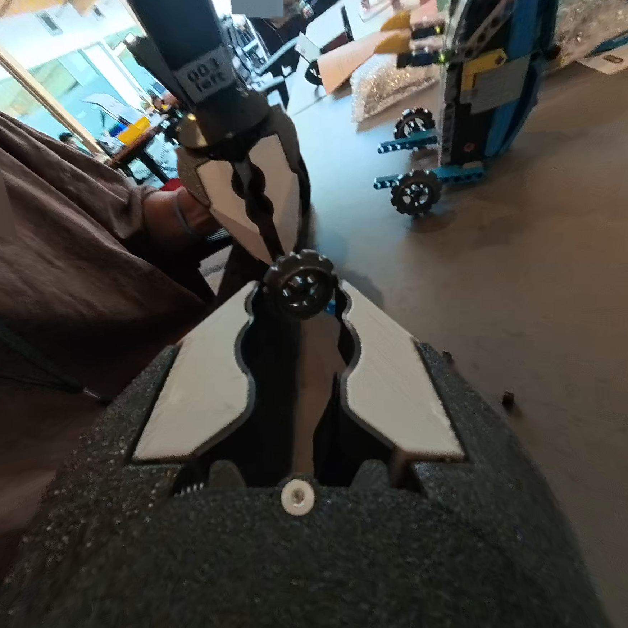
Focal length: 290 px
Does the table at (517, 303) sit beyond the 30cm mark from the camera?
No

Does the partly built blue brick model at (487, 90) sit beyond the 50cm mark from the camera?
No

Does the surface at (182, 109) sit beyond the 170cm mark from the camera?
Yes

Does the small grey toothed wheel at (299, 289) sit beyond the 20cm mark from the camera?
No

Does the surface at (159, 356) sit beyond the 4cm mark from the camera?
Yes

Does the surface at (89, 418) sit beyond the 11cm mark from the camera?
Yes

